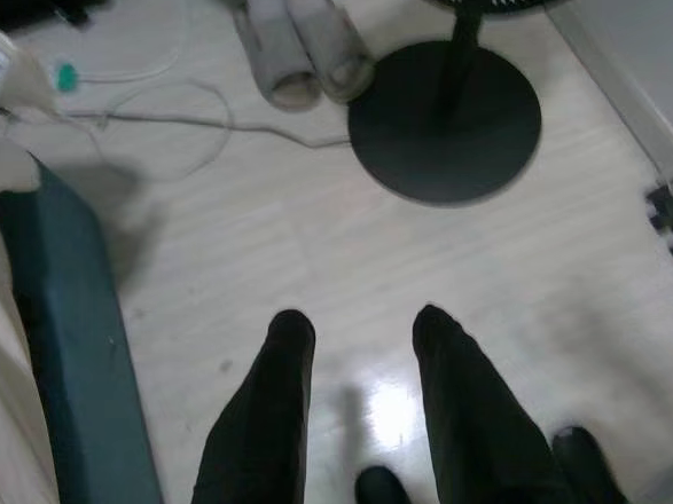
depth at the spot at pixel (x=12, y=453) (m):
0.348
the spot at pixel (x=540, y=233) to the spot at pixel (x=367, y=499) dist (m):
0.462
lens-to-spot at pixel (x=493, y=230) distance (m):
0.733
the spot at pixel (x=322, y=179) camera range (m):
0.773
